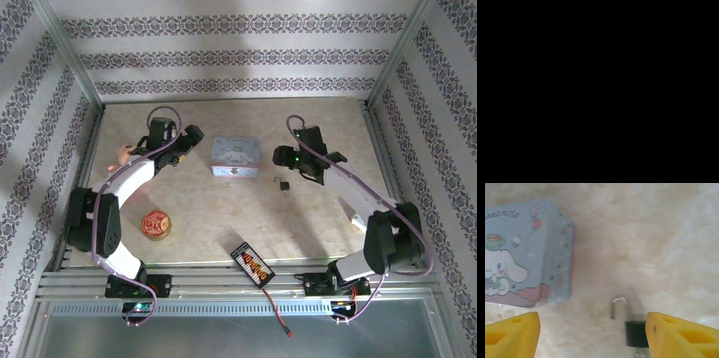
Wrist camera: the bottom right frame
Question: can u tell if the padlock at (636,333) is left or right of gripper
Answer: Right, I think.

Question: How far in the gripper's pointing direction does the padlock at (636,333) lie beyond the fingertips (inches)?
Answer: 2.7 in more.

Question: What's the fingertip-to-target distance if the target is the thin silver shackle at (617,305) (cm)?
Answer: Close to 13.5 cm.

